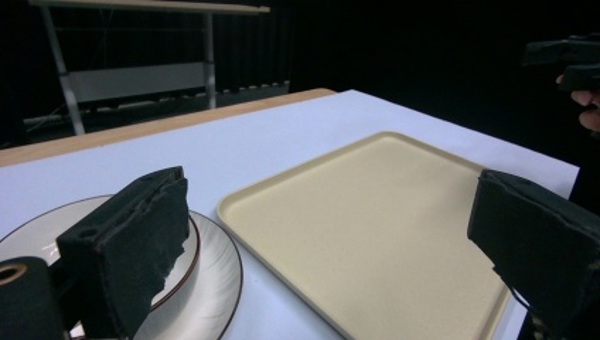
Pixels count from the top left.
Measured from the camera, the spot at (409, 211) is 15 in away.
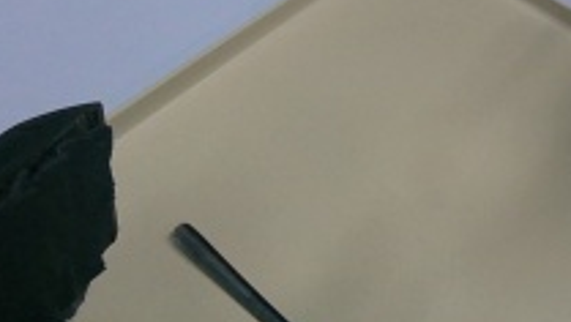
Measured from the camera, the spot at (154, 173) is 11 in away.
